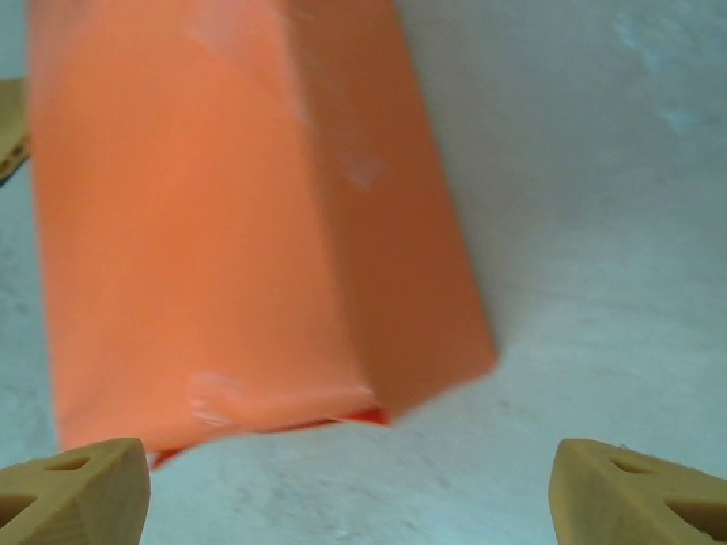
**What's the length of the vector from the spot at [666, 226] to the spot at [98, 207]?
[A] 17.5 cm
[B] 28.6 cm**
[A]

**Order the spot at [226, 499] and the spot at [666, 226] by distance to the camera: which is closest?
[A] the spot at [666, 226]
[B] the spot at [226, 499]**
[A]

**In this picture, how far from the camera is the spot at [98, 207]?
[A] 9.6 cm
[B] 33.7 cm
[C] 18.0 cm
[D] 5.1 cm**
[C]

**What distance separates the spot at [695, 233] from the camera?
[A] 5.5 cm
[B] 8.7 cm
[C] 3.5 cm
[D] 13.8 cm**
[D]

**Give me the depth of the spot at [593, 120].
[A] 15.4 cm
[B] 9.1 cm**
[A]

